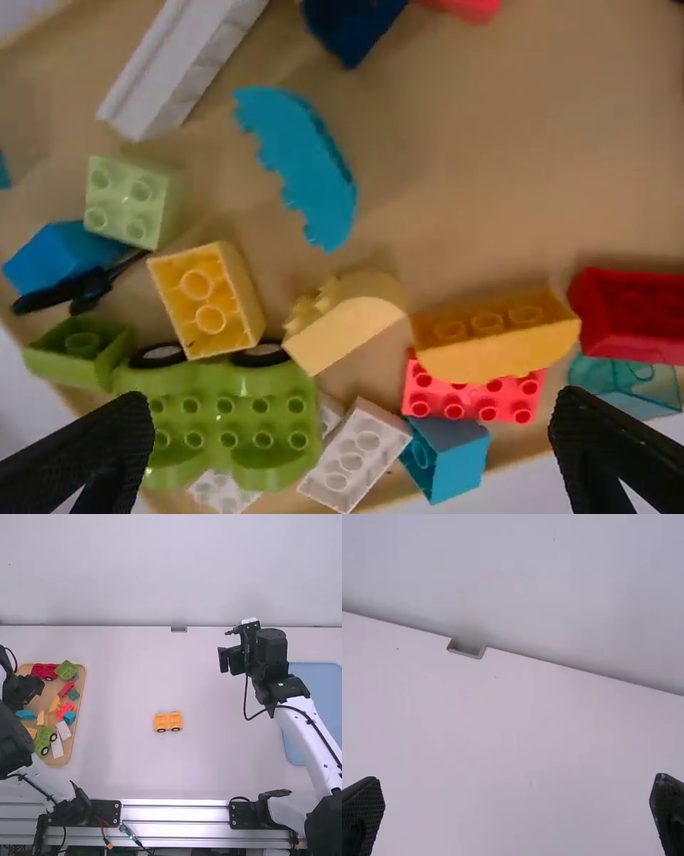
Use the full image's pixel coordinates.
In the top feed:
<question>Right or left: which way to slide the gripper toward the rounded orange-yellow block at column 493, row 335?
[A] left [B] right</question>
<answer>B</answer>
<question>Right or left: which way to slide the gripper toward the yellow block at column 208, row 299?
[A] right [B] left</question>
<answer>B</answer>
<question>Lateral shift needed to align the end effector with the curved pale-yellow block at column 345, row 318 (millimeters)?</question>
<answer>left 3 mm</answer>
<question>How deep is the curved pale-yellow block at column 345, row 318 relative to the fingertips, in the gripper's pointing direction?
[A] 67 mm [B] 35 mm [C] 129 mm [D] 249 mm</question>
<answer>A</answer>
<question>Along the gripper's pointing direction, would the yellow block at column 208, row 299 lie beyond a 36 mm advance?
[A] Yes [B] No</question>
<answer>A</answer>
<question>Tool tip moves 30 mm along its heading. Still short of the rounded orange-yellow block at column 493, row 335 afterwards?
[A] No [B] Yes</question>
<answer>B</answer>
